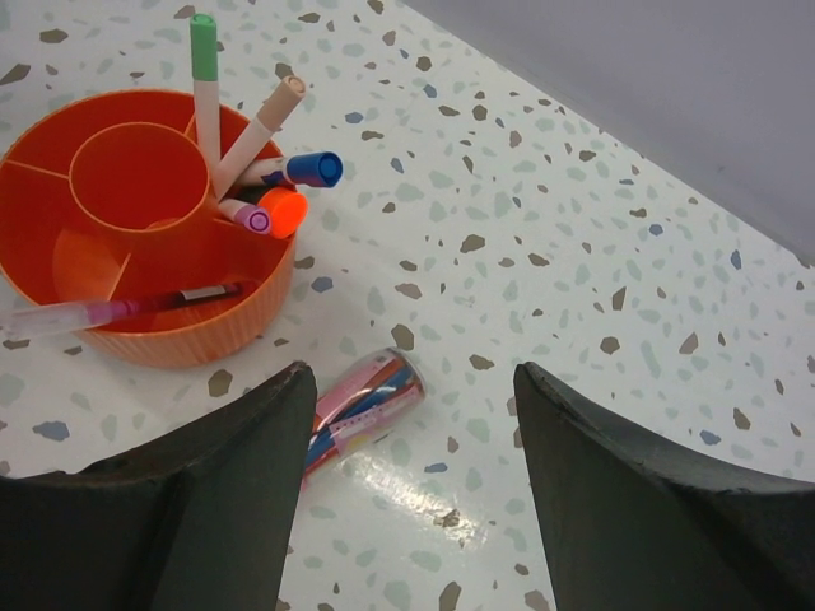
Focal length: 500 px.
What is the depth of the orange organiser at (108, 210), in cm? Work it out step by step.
Actual size ≈ 15.7 cm
Opposite edges: (47, 116), (222, 357)
Size in pixels = √((222 − 47)² + (357 − 116)²) = 298 px
Depth = focal length × actual size ÷ size in pixels = 500 × 15.7 ÷ 298 = 26.3 cm
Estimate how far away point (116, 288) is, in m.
0.241
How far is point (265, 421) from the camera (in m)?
0.104
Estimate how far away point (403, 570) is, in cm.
31.7
